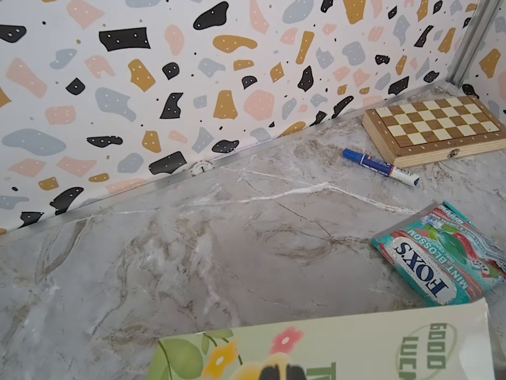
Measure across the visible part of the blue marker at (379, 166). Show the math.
Real span ≈ 13.0 cm
Opposite edges: (343, 152), (418, 182)
Span in pixels = √((418 − 343)² + (182 − 152)²) = 81 px
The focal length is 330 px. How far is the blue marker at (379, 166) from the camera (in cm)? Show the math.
Depth = focal length × real span / span in pixels = 330 × 13.0 / 81 = 53.0 cm
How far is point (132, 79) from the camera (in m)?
0.420
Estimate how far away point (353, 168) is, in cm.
56.1
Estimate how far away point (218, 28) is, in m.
0.434
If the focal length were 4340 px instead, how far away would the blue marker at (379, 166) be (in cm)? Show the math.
Depth = focal length × real span / span in pixels = 4340 × 13.0 / 81 = 696.5 cm
